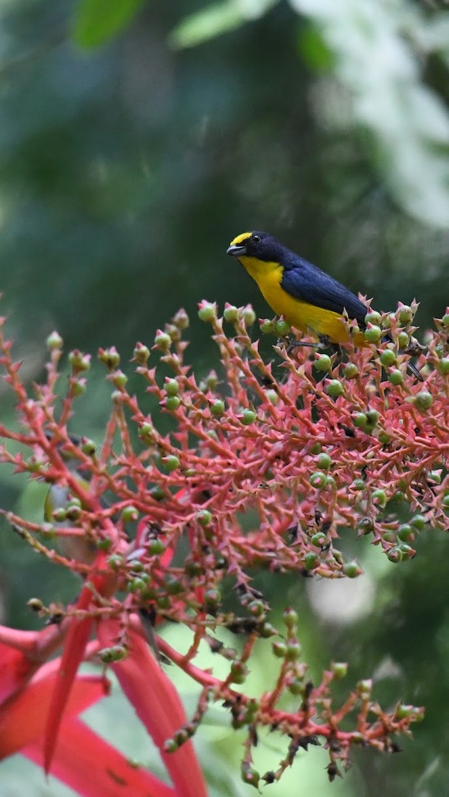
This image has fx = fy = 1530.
I'm wondering how far the point at x=360, y=463 is from the red leaf at x=72, y=658.
(A) 6.5 centimetres (B) 30.3 centimetres (C) 65.6 centimetres (D) 14.0 centimetres
D
Tell me the distance from the camera to the bird at x=302, y=291.
(A) 44.1 centimetres (B) 145.1 centimetres (C) 97.6 centimetres (D) 65.6 centimetres
D
How much distance separates the camera from the point at x=27, y=679?
(A) 28.5 centimetres (B) 136.8 centimetres (C) 62.5 centimetres
C
What's the depth to the red leaf at x=72, y=658?
(A) 23.3 centimetres (B) 95.3 centimetres (C) 59.6 centimetres (D) 37.3 centimetres
C
Where along the depth axis is the point at x=400, y=64, counting from the camera?
(A) 24.1 centimetres (B) 43.0 centimetres (C) 77.0 centimetres
C
